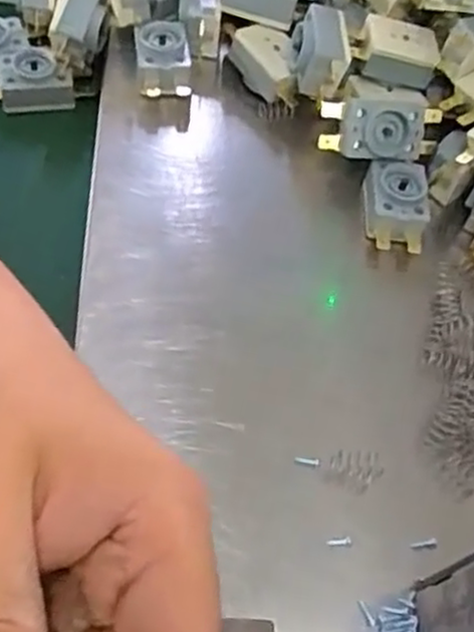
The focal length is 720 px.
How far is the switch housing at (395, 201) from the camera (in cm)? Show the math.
Edge pixels: (408, 162), (409, 253)
True size ≈ 4.3 cm
Size in the image = √((409 - 408)² + (253 - 162)²) = 91 px
Distance from the camera = focal length · true size / size in the image = 720 · 4.3 / 91 = 34.0 cm
